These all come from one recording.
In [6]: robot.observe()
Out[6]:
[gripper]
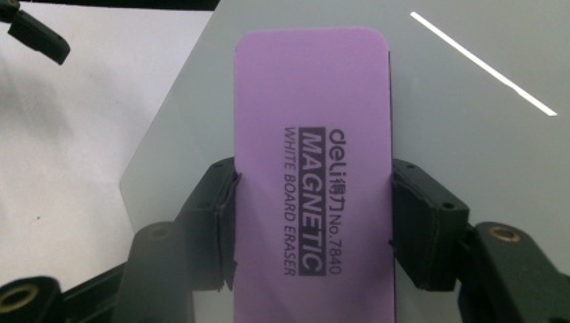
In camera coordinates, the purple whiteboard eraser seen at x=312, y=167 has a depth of 8.9 cm.
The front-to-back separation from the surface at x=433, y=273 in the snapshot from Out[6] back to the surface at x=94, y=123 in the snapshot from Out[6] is 21.6 cm.
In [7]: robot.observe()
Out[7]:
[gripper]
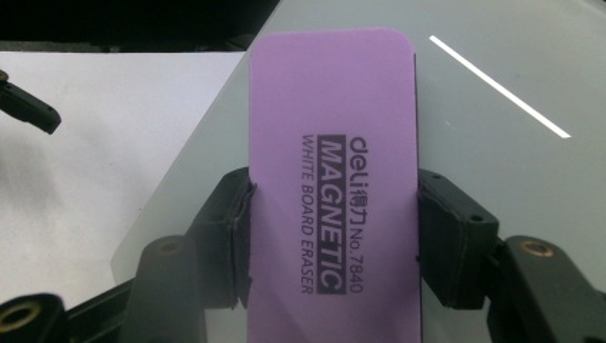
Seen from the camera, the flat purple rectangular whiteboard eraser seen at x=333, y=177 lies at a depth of 8.9 cm.
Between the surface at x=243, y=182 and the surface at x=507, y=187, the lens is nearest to the surface at x=243, y=182.
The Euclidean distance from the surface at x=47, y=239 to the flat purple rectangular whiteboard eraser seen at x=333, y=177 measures 27.1 cm.
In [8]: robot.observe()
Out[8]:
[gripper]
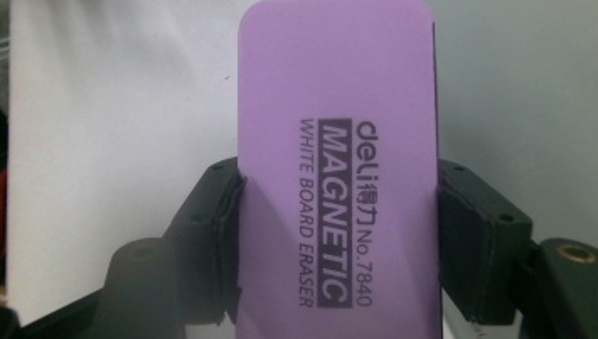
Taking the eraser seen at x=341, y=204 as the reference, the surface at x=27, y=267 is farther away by 8.8 cm.
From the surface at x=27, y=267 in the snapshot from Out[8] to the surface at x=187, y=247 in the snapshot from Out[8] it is 15.5 cm.
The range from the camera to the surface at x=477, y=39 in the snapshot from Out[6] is 10.6 cm.
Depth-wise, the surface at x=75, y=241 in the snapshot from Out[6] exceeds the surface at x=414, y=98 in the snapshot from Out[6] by 10.1 cm.
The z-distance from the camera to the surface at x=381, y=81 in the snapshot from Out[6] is 8.8 cm.
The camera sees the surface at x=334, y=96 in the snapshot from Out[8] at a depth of 8.9 cm.
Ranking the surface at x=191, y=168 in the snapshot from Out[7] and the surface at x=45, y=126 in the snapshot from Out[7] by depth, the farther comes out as the surface at x=45, y=126 in the snapshot from Out[7].
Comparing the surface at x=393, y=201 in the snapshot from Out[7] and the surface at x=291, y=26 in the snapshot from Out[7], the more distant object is the surface at x=291, y=26 in the snapshot from Out[7].
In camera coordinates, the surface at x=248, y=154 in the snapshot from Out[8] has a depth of 9.1 cm.
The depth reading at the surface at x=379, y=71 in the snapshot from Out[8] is 8.8 cm.
